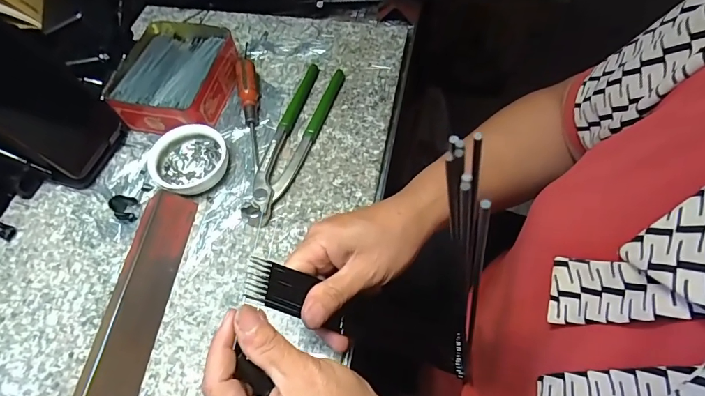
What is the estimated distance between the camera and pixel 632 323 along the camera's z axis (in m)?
0.21

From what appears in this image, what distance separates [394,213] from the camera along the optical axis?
11.85 inches

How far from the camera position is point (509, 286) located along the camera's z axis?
33.0 cm

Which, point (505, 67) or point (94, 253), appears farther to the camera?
point (505, 67)

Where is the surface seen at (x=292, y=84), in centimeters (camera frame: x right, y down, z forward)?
(-6.9, -12.9, 48.1)

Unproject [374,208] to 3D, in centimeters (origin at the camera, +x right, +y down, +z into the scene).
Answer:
(1.6, 0.7, 30.5)

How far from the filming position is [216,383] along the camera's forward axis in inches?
8.80

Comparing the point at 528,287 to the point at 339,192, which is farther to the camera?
the point at 339,192

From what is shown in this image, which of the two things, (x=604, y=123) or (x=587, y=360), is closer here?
(x=587, y=360)

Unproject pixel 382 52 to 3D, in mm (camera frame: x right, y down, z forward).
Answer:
(35, -171, 499)

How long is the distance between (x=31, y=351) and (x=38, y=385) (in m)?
0.03

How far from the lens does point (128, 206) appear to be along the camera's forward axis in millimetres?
402

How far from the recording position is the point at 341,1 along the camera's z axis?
546 mm

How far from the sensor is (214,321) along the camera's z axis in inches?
13.67

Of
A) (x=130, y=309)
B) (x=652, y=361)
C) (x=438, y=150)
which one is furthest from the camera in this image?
(x=438, y=150)

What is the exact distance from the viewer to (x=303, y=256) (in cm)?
29.0

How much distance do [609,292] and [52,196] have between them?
0.48 m

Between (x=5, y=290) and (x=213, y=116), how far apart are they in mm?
242

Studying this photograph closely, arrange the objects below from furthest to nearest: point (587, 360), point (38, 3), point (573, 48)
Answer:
1. point (573, 48)
2. point (38, 3)
3. point (587, 360)

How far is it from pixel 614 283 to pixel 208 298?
294 mm

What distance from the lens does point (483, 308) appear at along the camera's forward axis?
14.75 inches

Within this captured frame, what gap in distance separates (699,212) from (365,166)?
269 millimetres

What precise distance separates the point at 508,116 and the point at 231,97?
294mm
